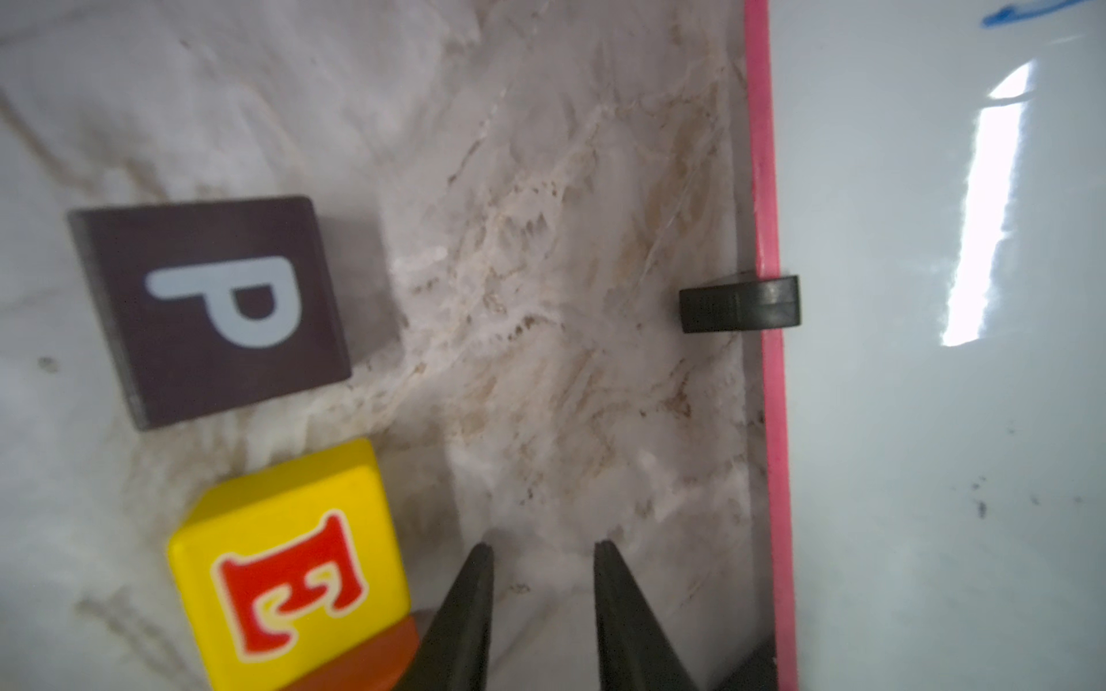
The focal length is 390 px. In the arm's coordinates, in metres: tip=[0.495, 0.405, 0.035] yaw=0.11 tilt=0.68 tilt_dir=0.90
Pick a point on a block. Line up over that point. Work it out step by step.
Block: at (286, 565)
Spot straight below the gripper: (527, 544)
Offset right in the picture: about -0.053 m
Offset up in the picture: about 0.017 m (measured parallel to the ground, though from here the point appears below the landing spot)
Picture right, in the arm's axes = (cos(yaw), sin(yaw)) = (cos(0.11), sin(0.11)) = (0.994, 0.110)
Picture up, in the arm's axes = (-sin(yaw), cos(yaw)) = (-0.110, 0.994)
Move = offset right * picture right + offset up * picture up = -0.053 * (0.994, 0.110) + 0.017 * (-0.110, 0.994) = (-0.055, 0.011) m
New position = tip + move = (0.495, 0.405) + (-0.055, 0.011) = (0.440, 0.416) m
Distance to move = sqrt((-0.055)^2 + 0.011^2) = 0.056 m
Already lined up (within 0.02 m)? 0.056 >= 0.02, so no
